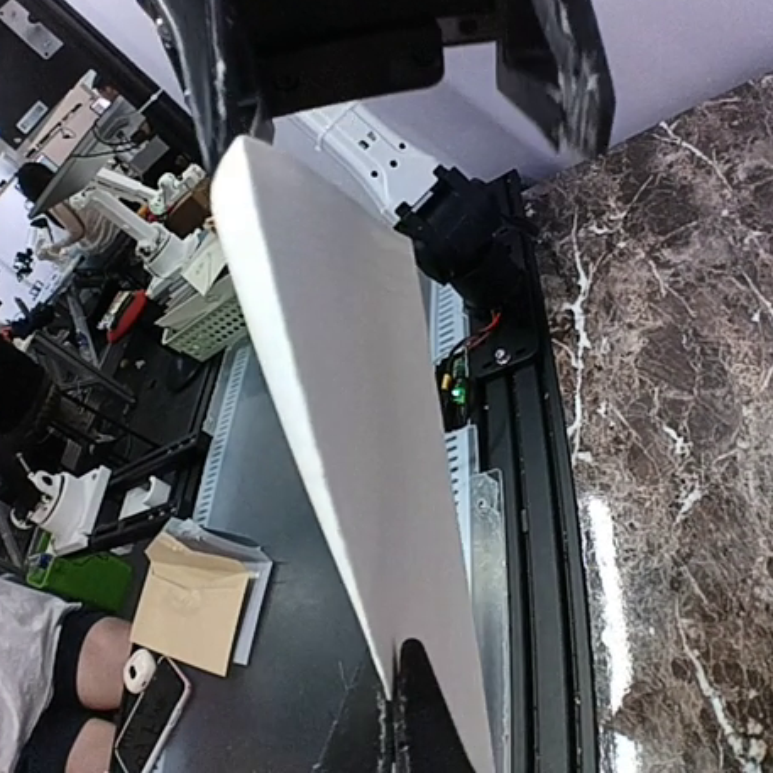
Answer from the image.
the paper at (327, 278) lateral displacement relative to the gripper (mm; count right as positive) = -11
the paper at (327, 278) depth along approach from the jaw tips (mm) = 32
